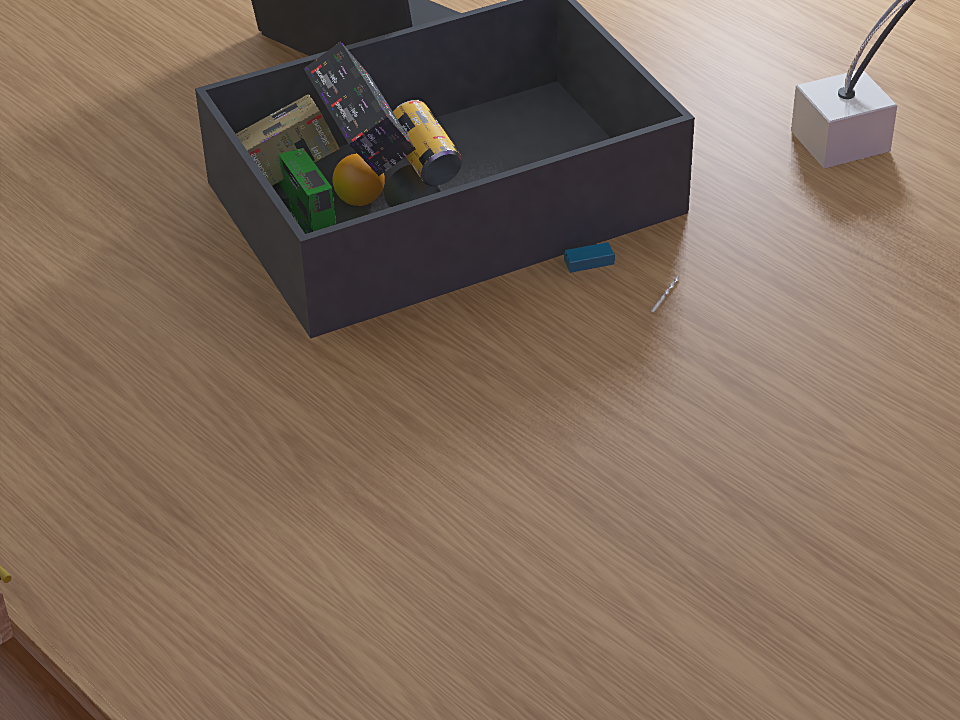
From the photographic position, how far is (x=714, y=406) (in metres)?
2.579

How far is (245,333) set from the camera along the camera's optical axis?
2704 mm

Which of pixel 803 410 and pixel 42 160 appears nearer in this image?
pixel 803 410

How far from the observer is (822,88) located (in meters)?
2.963

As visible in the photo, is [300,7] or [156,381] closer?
[156,381]

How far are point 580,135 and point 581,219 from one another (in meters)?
0.279

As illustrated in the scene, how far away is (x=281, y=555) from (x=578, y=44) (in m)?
1.032

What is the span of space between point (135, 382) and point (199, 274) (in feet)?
0.766

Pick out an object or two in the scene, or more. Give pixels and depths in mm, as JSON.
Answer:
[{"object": "box", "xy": [288, 136], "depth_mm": 2842}]

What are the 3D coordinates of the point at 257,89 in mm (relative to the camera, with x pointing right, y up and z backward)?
(-326, 397, -2885)

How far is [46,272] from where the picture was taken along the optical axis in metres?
2.811

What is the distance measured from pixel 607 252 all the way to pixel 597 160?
0.137 m

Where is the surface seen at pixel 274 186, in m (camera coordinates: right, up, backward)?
(-0.303, 0.256, -2.899)

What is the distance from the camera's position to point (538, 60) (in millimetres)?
3095

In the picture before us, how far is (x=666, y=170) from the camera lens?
9.217 feet

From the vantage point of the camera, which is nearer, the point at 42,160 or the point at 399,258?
the point at 399,258

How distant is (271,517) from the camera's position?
244.6 cm

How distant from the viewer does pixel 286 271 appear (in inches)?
106.21
